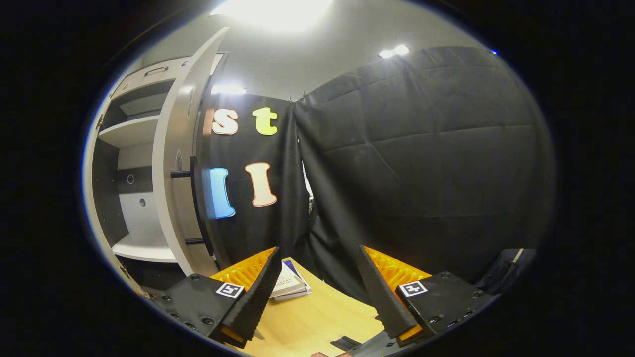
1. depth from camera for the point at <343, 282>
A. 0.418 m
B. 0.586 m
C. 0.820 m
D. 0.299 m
C
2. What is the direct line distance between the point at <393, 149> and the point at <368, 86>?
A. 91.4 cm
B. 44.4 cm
B
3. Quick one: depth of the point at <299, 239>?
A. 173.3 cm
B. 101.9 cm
B
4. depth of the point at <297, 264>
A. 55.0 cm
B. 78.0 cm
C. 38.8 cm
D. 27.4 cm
B
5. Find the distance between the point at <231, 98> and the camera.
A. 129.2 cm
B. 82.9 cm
B
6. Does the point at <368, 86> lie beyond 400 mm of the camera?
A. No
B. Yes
B
